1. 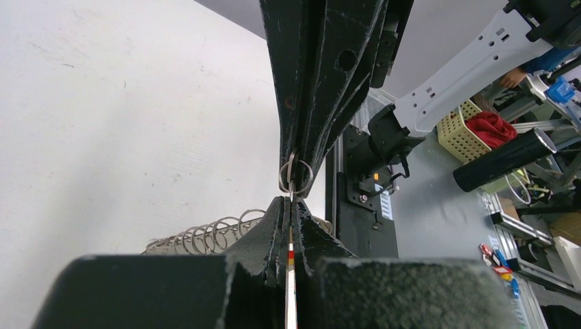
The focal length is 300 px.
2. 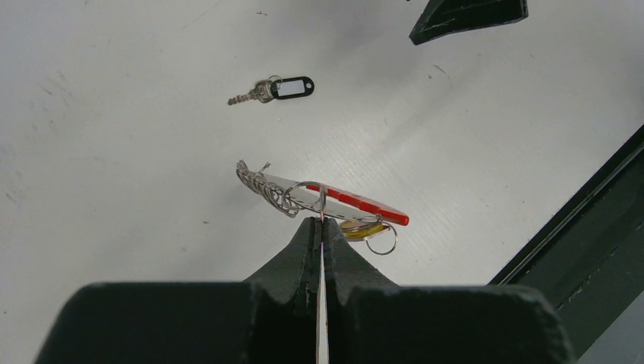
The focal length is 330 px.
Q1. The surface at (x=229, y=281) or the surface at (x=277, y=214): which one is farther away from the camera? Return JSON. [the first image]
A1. {"estimate": "surface at (x=277, y=214)"}

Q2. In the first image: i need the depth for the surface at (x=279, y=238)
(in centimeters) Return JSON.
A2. {"estimate_cm": 9.3}

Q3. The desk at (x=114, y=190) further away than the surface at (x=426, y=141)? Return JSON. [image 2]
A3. {"estimate": false}

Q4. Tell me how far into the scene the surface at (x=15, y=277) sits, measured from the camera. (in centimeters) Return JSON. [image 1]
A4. {"estimate_cm": 26.3}

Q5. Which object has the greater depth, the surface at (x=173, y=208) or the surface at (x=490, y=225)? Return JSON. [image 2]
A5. {"estimate": "surface at (x=490, y=225)"}

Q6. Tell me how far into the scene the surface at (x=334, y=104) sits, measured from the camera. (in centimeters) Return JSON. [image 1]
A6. {"estimate_cm": 13.9}

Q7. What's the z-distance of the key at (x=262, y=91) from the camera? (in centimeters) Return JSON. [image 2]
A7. {"estimate_cm": 36.1}

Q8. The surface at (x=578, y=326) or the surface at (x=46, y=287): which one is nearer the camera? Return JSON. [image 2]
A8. {"estimate": "surface at (x=46, y=287)"}

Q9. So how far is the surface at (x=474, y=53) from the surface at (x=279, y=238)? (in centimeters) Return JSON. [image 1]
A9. {"estimate_cm": 40.7}

